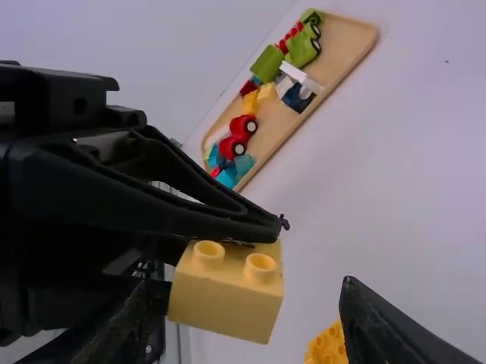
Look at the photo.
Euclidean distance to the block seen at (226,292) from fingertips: 1.3 cm
